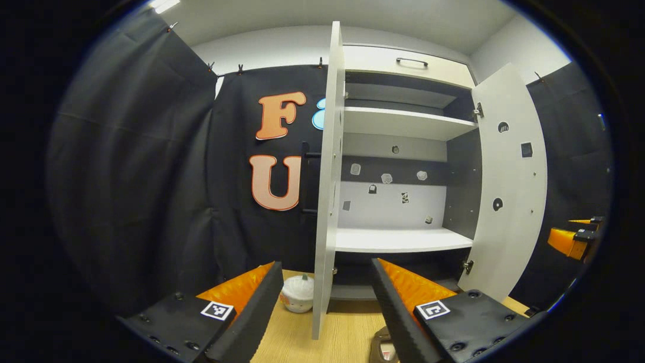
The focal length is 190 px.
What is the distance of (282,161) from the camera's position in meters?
1.09

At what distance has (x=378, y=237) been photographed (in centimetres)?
65.2

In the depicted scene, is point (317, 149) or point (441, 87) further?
point (317, 149)

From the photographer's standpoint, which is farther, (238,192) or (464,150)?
(238,192)

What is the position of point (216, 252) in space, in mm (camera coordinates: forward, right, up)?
(1006, -686, -527)

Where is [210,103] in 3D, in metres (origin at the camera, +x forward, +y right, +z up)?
(1.169, -0.882, 0.684)

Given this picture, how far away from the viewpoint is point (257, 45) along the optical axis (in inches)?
54.30

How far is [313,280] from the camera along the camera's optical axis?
25.39 inches

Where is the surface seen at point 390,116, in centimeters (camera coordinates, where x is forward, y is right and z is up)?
(61.4, 24.7, 26.6)

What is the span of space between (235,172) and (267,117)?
45.7 cm

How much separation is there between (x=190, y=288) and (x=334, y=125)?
1231 mm

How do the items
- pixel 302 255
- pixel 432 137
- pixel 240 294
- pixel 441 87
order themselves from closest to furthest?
pixel 240 294, pixel 441 87, pixel 432 137, pixel 302 255

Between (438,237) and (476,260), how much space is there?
0.20m

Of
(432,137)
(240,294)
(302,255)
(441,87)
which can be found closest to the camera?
(240,294)

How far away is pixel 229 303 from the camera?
8.0 cm

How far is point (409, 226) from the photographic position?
821 millimetres

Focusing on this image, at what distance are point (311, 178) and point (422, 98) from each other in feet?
2.43

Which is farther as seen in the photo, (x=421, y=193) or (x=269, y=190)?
(x=269, y=190)

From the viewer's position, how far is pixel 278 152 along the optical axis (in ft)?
3.61

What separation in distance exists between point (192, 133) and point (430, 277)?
1586mm

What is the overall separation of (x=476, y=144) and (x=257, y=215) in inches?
47.16

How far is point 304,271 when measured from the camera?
1.03 meters

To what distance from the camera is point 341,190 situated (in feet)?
2.88
